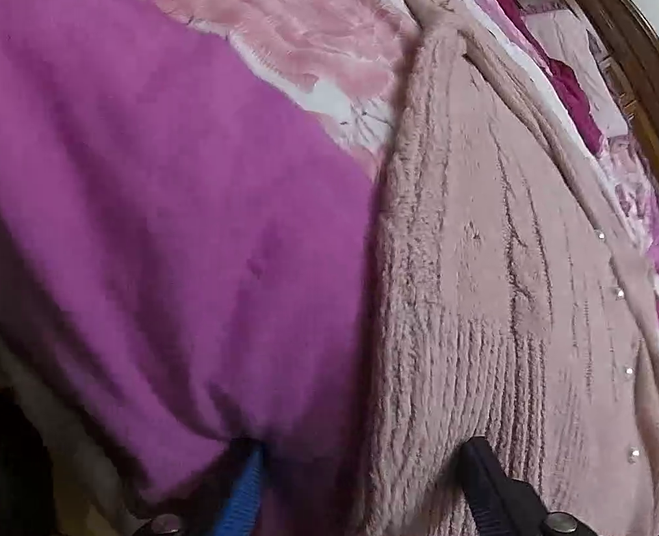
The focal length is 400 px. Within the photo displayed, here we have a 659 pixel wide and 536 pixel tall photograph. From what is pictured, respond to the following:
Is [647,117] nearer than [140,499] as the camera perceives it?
No

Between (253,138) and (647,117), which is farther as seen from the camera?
(647,117)

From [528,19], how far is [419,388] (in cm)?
192.1

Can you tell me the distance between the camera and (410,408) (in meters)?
0.09

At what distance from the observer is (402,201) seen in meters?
0.11

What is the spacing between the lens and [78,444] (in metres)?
0.07

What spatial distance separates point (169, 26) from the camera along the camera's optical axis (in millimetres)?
77

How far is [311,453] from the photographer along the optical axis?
85 mm

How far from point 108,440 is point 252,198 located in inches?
2.37

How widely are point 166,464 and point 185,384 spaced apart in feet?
0.07

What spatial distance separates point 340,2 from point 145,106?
12.1cm

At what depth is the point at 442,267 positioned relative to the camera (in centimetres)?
10.7

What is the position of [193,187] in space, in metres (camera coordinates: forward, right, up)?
(0.073, -0.026, 0.016)

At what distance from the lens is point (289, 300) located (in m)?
0.08

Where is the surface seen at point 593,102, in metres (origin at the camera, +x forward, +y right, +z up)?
(1.394, 1.128, 0.802)

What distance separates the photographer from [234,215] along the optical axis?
0.255 feet

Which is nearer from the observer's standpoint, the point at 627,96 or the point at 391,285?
the point at 391,285
